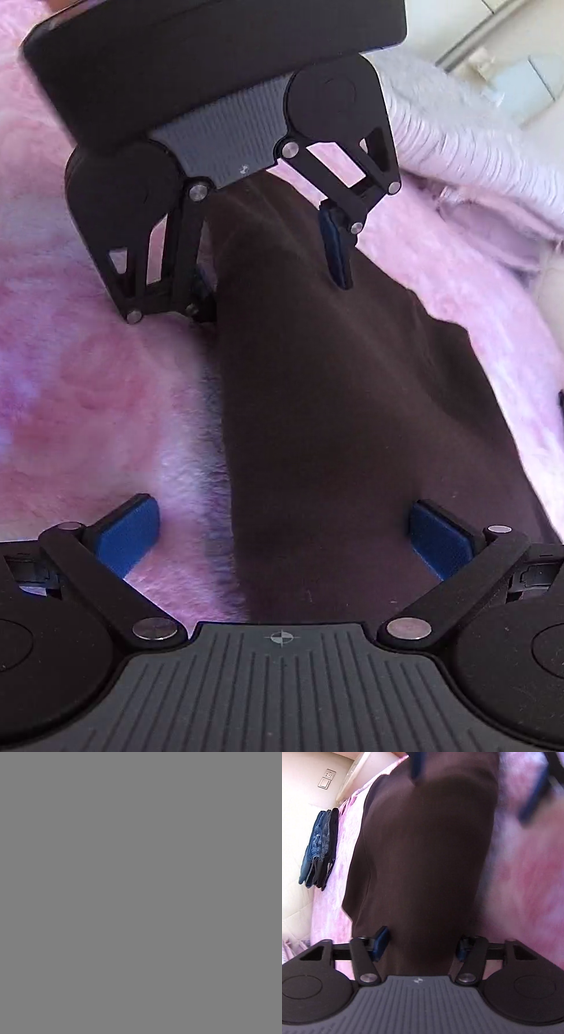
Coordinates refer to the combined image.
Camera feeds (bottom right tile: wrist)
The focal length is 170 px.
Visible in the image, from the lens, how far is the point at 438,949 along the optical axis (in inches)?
4.35

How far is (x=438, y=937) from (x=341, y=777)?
1404 mm

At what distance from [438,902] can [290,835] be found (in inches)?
41.53

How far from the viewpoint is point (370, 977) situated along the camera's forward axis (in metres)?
0.061

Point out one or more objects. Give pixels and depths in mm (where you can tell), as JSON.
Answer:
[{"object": "dark brown garment", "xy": [426, 858]}, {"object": "pink rose-patterned blanket", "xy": [544, 892]}, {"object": "light switch", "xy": [326, 780], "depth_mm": 878}]

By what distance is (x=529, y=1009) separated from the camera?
0.124 feet

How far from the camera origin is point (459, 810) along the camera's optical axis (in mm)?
107

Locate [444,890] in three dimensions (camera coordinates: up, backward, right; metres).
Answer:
(0.002, -0.110, 0.014)

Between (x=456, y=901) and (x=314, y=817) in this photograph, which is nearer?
(x=456, y=901)

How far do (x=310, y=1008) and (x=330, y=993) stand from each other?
0.46 inches

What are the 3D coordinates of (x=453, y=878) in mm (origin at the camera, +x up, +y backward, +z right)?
(10, -110, 20)

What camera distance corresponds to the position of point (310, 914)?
83.5cm

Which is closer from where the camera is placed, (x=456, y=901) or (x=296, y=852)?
(x=456, y=901)

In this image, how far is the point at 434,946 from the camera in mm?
111

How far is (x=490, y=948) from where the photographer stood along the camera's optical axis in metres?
0.087

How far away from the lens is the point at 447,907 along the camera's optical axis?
0.361ft

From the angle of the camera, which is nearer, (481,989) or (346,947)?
(481,989)

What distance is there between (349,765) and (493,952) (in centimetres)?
150.9
